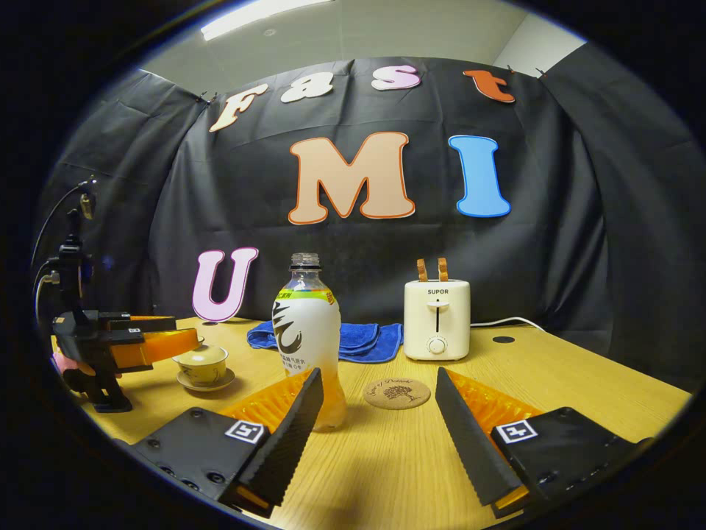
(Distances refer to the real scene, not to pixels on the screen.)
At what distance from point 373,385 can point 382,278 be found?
0.377 m

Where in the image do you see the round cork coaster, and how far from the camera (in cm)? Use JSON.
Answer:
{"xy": [396, 393], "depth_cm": 27.3}

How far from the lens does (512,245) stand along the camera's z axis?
0.516 metres

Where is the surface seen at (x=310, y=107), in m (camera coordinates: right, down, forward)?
(-0.180, -0.650, 0.667)

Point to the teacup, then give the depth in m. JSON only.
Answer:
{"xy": [204, 363], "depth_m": 0.233}

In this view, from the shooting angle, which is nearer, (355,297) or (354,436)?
(354,436)

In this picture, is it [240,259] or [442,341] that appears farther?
[240,259]

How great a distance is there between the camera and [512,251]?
517 mm

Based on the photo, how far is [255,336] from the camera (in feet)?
1.576

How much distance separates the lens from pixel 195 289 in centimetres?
74.2

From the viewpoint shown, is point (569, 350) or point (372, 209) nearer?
point (569, 350)

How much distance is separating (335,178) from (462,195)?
36.1 cm

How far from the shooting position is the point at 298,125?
26.54 inches

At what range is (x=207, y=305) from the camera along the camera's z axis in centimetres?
70.9

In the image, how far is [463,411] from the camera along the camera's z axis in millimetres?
79

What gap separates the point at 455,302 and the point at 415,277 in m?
0.262

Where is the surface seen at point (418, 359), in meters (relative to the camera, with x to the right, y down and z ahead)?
(0.115, 0.197, 0.385)

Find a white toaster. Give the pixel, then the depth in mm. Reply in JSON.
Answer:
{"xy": [436, 319], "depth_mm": 363}

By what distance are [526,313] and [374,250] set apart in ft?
1.601

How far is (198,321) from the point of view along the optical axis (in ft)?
2.235

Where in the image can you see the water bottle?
(307, 342)
